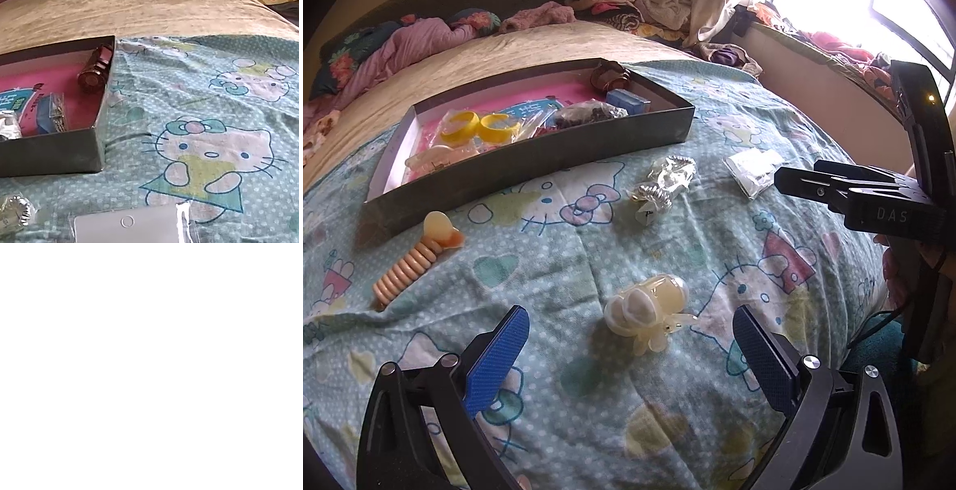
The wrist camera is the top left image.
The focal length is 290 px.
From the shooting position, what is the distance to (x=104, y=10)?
27.22 inches

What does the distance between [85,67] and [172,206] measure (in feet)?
0.65

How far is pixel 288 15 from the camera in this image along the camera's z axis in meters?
1.36

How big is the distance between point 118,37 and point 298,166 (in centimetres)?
38.0

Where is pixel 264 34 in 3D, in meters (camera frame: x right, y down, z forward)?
(0.215, -0.174, 0.498)

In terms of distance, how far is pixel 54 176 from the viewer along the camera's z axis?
21.3 centimetres

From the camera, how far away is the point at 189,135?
0.24 meters

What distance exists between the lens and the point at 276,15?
653 millimetres

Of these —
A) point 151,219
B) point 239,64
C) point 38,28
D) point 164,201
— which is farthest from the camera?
point 38,28

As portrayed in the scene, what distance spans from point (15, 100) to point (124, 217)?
0.743 feet

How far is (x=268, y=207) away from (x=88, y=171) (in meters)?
0.14

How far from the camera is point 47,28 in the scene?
1.976 ft

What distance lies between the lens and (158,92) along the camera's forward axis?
302 millimetres

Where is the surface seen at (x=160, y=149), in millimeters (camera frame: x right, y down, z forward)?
(8, 22, 225)

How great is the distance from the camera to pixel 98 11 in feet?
2.26

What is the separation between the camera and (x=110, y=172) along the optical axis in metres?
0.21

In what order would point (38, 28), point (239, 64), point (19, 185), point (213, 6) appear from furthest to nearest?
point (213, 6), point (38, 28), point (239, 64), point (19, 185)

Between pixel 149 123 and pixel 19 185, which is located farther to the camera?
pixel 149 123

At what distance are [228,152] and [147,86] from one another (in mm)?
133

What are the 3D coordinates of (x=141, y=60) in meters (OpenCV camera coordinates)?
(-0.010, -0.084, 0.388)

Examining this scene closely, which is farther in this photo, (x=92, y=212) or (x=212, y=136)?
(x=212, y=136)

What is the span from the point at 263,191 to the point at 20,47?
1.659ft

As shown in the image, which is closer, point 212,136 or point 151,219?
point 151,219
